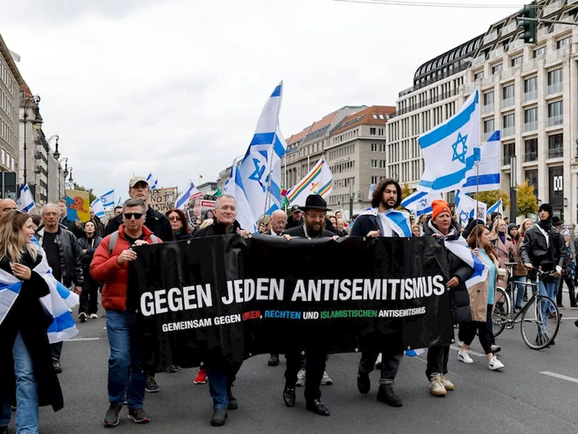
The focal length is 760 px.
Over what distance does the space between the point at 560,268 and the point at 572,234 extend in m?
19.2

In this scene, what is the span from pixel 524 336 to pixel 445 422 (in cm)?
444

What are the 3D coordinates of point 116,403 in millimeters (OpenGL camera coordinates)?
(-1415, -1534, -6322)

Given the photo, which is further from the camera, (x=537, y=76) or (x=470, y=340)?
(x=537, y=76)

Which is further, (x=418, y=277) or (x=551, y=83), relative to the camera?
(x=551, y=83)

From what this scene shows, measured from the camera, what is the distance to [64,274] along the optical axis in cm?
1035

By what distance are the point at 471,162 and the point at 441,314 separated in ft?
14.4

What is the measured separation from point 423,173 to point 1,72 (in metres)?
72.8

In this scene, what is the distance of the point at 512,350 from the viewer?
9931 millimetres

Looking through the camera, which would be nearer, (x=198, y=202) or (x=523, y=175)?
(x=198, y=202)

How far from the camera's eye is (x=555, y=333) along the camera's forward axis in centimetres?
973

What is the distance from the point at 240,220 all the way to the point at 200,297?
3.94 metres

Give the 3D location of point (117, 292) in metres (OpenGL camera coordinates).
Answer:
(-1.36, -0.60, -6.14)

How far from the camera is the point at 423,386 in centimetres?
772

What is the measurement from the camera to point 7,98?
81.6 meters

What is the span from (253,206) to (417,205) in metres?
8.87

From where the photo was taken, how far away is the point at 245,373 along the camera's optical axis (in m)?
8.63

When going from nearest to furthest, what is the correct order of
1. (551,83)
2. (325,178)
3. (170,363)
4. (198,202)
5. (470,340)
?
1. (170,363)
2. (470,340)
3. (325,178)
4. (198,202)
5. (551,83)

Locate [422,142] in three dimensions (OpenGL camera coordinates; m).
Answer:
(2.06, 1.15, -11.61)

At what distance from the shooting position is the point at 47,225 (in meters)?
10.2

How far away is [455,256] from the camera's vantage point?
7.60 metres

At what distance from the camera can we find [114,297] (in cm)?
614

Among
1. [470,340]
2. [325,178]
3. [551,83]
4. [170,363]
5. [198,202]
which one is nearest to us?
[170,363]
